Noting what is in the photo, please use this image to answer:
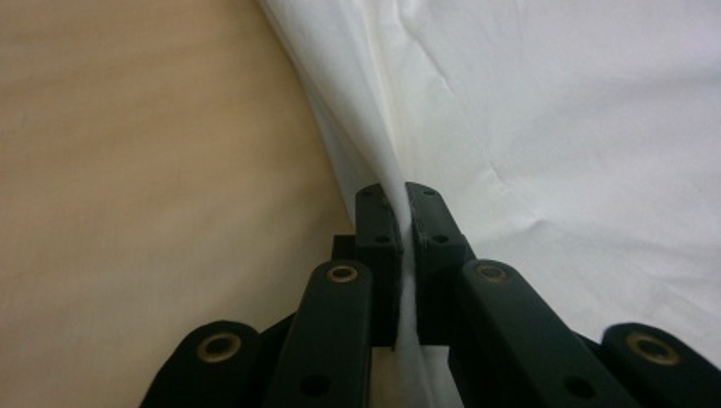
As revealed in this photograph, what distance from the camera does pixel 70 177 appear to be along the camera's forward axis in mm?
116

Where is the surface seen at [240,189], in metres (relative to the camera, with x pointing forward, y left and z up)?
(0.121, 0.039, 0.005)

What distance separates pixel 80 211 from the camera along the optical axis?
11.2 centimetres

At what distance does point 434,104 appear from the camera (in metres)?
0.142

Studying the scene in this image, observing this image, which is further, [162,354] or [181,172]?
[181,172]

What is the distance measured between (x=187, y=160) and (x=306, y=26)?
0.212 ft

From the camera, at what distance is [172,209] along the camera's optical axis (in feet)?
0.378

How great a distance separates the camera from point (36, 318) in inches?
3.85

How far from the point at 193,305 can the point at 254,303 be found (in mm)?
17

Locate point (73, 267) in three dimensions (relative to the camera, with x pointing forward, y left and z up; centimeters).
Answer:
(10.4, 8.2, -1.8)

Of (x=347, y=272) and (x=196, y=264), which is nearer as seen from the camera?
(x=347, y=272)

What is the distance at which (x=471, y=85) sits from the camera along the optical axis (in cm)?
15.4

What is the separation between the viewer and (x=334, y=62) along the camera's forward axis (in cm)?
12.9

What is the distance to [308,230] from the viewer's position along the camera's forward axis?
0.389ft

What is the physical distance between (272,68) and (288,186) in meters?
0.052

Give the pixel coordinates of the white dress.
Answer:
(551,128)

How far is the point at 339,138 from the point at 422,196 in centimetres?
3.7

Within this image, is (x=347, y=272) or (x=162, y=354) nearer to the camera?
(x=347, y=272)
